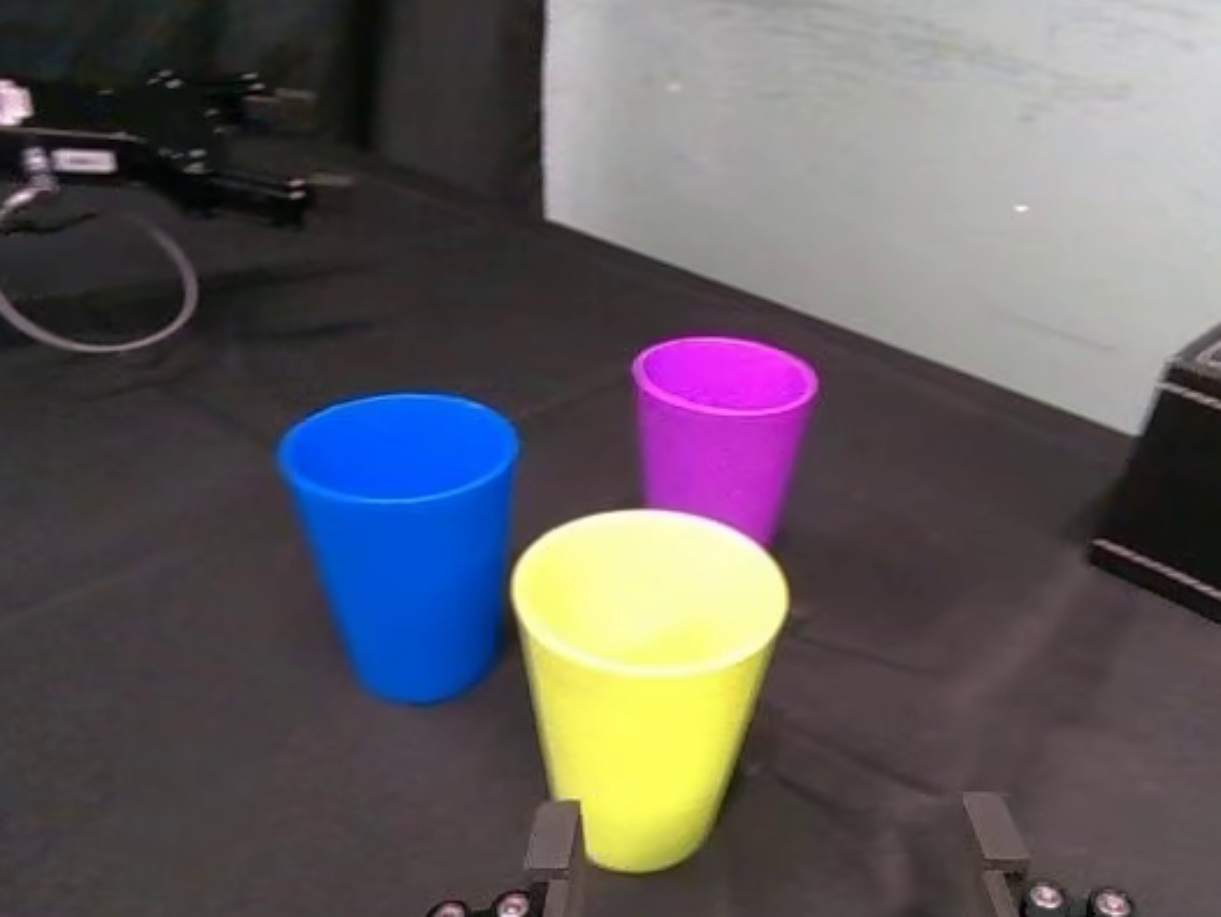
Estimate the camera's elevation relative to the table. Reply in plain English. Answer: It's 0.212 metres up.
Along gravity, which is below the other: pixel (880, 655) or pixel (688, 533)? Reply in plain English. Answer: It's pixel (880, 655).
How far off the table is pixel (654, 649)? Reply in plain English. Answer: Its height is 0.045 metres.
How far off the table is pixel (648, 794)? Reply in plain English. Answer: It's 0.038 metres up.
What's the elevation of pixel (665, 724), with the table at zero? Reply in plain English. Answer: Its height is 0.066 metres.
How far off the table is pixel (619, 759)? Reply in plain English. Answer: It's 0.052 metres up.
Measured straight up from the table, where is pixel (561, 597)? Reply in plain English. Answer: It's 0.068 metres up.
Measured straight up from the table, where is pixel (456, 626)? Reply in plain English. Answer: It's 0.031 metres up.
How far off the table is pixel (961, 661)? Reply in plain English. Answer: It's 0.000 metres up.
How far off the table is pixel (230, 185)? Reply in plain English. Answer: Its height is 0.091 metres.
